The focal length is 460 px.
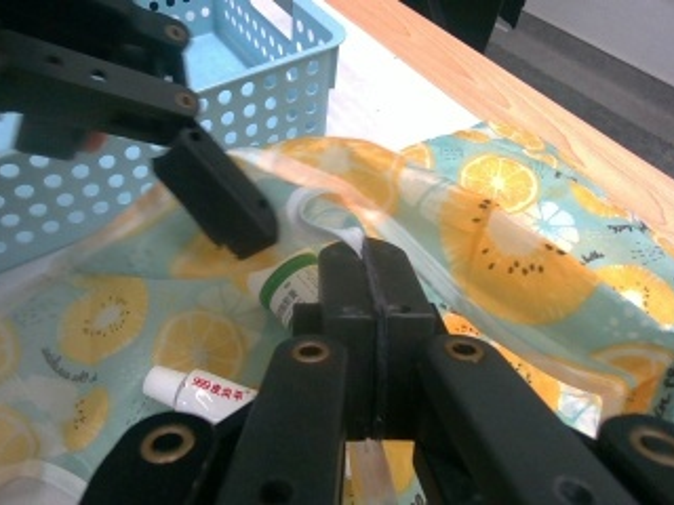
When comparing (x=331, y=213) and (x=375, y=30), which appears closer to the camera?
(x=331, y=213)

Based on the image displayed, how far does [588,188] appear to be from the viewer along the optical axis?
1.029ft

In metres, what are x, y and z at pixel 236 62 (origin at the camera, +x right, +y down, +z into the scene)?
(-0.090, -0.170, 0.404)

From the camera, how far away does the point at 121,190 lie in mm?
267

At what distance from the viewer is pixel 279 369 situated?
0.067 meters

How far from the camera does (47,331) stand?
223 millimetres

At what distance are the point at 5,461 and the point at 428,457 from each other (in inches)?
8.48

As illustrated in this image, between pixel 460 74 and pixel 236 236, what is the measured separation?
0.386 m

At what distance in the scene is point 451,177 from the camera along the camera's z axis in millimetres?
318

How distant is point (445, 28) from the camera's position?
1.363 metres

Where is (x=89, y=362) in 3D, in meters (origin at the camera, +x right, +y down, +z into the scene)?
(-0.123, 0.055, 0.221)

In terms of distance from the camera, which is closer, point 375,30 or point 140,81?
point 140,81

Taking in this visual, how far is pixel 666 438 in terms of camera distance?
0.193ft

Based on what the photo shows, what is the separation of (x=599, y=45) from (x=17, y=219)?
70.15 inches

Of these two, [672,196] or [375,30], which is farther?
[375,30]

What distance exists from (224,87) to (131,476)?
236 mm

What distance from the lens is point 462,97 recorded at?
0.419 metres

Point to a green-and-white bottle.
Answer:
(291,289)
